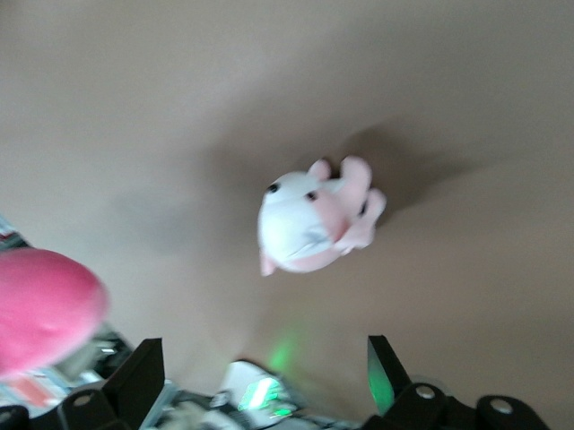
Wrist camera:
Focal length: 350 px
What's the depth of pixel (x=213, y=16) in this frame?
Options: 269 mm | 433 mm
433 mm
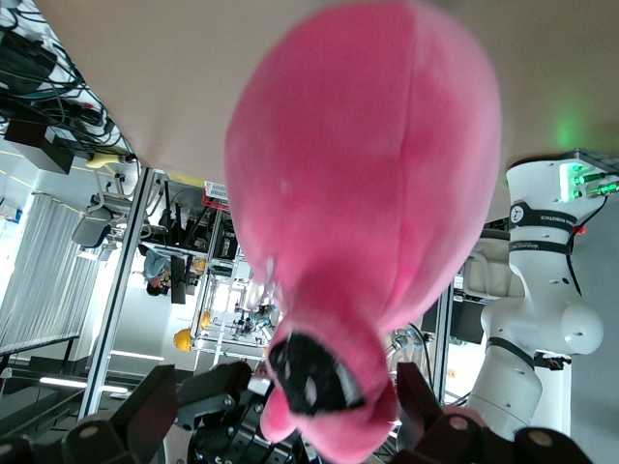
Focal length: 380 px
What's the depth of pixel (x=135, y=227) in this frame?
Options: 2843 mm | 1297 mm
1297 mm
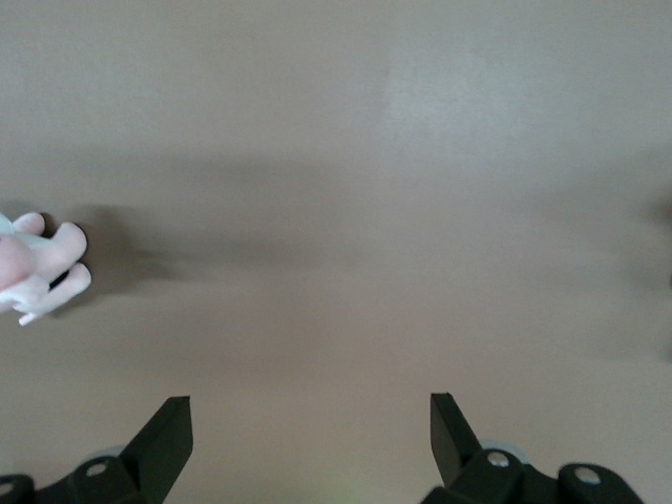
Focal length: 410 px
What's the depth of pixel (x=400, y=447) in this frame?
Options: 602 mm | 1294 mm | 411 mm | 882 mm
602 mm
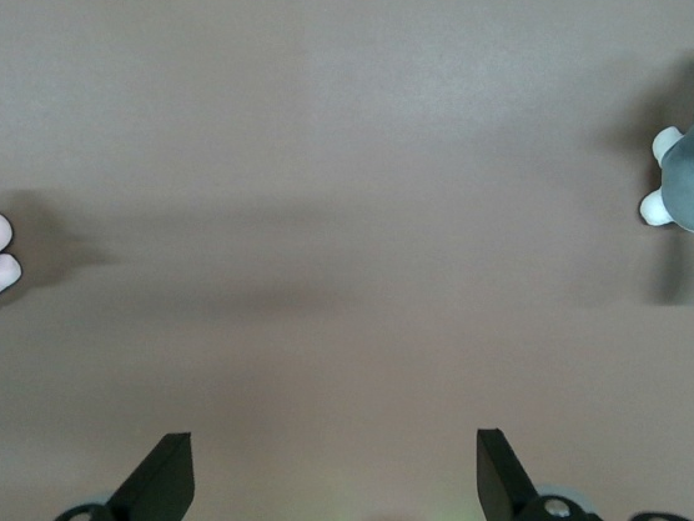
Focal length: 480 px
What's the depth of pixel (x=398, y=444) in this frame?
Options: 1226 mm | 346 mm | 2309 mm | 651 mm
651 mm
